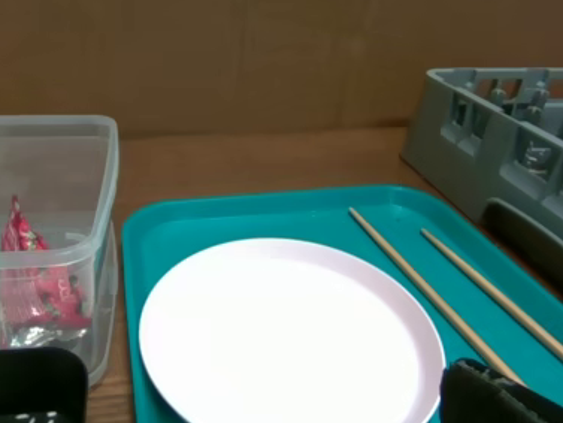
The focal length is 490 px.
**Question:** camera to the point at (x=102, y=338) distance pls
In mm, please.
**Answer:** about 287 mm

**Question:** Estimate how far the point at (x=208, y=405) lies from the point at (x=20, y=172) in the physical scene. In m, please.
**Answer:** about 0.233 m

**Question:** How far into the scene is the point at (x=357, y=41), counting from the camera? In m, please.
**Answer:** about 0.609 m

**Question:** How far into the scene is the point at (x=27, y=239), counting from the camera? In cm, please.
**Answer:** about 33.5 cm

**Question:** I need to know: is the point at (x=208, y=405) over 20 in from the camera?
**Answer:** no

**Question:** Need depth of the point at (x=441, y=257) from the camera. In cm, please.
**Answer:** about 42.9 cm

